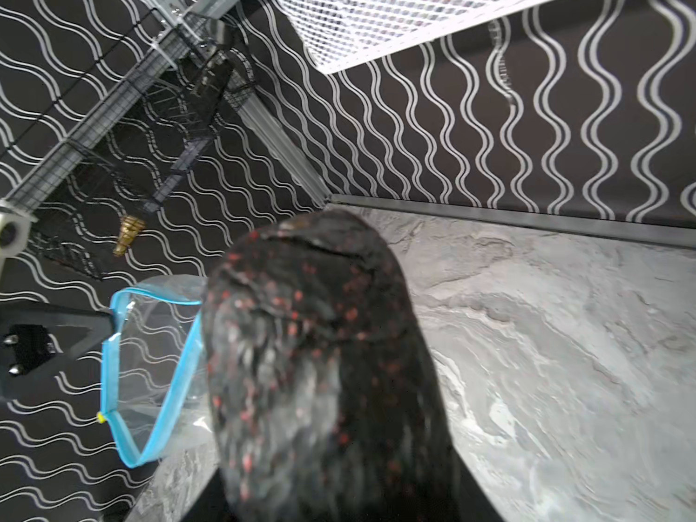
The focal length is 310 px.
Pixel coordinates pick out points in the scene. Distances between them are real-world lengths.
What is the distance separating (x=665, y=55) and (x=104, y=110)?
0.643 metres

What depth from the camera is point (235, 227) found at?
65.1cm

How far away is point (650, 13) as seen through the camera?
0.234 m

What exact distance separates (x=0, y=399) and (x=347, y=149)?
0.531 meters

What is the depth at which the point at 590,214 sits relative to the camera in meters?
0.405

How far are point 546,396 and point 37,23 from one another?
760 mm

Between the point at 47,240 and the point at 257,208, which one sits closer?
the point at 47,240

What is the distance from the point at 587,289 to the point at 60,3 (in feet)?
2.501

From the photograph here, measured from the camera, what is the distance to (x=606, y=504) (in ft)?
0.872

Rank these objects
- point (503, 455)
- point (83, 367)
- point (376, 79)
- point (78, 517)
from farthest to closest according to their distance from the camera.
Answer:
point (78, 517) → point (83, 367) → point (376, 79) → point (503, 455)

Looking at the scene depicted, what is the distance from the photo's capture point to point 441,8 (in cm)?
17.5

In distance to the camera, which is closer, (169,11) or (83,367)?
(169,11)

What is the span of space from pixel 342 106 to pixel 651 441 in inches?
20.14

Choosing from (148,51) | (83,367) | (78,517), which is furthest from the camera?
(78,517)

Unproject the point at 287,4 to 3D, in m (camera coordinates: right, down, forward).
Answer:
(-0.045, -0.179, 0.223)

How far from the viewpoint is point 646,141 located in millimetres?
305

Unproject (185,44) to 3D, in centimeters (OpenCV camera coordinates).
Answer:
(-27.1, -33.7, 49.8)

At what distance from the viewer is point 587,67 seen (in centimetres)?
28.2

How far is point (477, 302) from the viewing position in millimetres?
407

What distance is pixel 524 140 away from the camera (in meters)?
0.375

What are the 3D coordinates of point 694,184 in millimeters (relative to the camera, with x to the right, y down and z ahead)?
(339, -71, 312)

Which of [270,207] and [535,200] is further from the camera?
[270,207]

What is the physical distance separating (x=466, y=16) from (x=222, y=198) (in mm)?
555
